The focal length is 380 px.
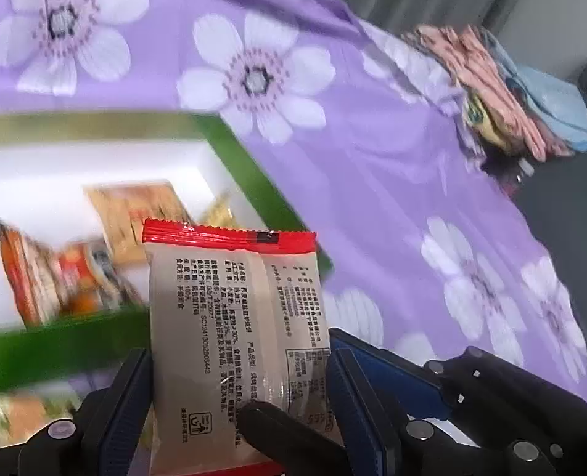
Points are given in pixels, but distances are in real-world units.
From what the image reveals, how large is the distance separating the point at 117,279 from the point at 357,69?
20.47 inches

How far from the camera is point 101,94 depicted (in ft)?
1.458

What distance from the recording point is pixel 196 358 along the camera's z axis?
0.109 meters

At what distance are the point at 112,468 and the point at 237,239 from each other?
93 millimetres

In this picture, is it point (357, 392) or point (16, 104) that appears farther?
point (16, 104)

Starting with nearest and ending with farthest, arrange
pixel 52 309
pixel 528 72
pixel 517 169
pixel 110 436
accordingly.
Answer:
1. pixel 110 436
2. pixel 52 309
3. pixel 517 169
4. pixel 528 72

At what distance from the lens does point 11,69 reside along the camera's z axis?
370 mm

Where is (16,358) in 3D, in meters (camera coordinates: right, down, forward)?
(-0.133, 0.058, 0.142)

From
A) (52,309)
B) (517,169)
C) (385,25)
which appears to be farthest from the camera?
(385,25)

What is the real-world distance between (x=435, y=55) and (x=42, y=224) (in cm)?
77.4

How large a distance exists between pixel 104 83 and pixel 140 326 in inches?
16.31

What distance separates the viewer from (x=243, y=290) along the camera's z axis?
0.127 metres

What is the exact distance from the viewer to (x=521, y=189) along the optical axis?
721mm

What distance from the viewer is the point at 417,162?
63.8cm

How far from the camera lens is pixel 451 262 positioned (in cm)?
47.8

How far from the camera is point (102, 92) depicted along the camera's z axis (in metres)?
0.445

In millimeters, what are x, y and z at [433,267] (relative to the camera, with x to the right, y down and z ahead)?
(175, 35, 450)

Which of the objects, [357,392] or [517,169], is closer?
[357,392]

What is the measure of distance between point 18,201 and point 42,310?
14.4 cm

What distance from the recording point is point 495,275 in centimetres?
55.5

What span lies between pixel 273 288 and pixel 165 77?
1.494ft

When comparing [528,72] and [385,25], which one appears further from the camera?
[385,25]

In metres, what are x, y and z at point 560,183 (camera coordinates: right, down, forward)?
(0.594, -0.126, 0.682)
